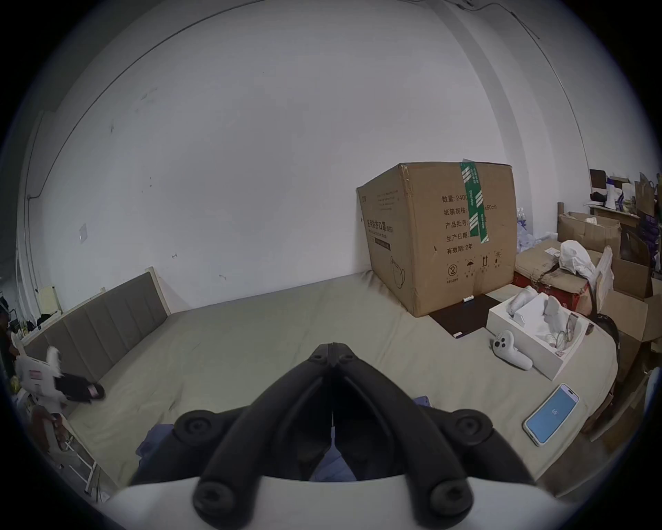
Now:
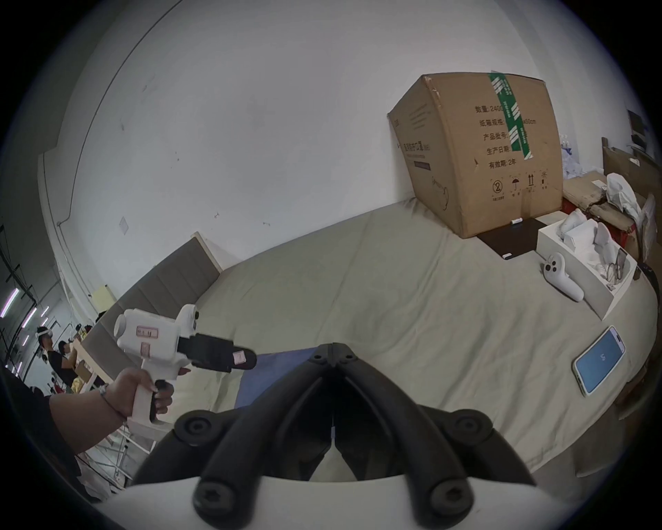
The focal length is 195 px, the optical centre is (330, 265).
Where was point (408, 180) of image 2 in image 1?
[367, 253]
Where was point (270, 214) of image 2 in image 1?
[228, 267]
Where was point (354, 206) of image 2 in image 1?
[312, 273]
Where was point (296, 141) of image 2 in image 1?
[266, 200]
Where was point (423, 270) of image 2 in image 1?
[377, 348]
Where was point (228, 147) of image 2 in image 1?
[201, 188]
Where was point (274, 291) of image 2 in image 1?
[225, 352]
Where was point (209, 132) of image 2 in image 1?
[187, 167]
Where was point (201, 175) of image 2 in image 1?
[168, 209]
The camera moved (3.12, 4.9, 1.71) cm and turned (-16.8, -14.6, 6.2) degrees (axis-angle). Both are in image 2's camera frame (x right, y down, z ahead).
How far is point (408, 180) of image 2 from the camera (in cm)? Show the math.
Same point in image 1: (367, 253)
Lens distortion: too large to triangulate
Depth ≈ 100.1 cm
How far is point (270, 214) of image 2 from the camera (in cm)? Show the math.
Same point in image 1: (228, 267)
Lens distortion: too large to triangulate
Depth ≈ 119.2 cm
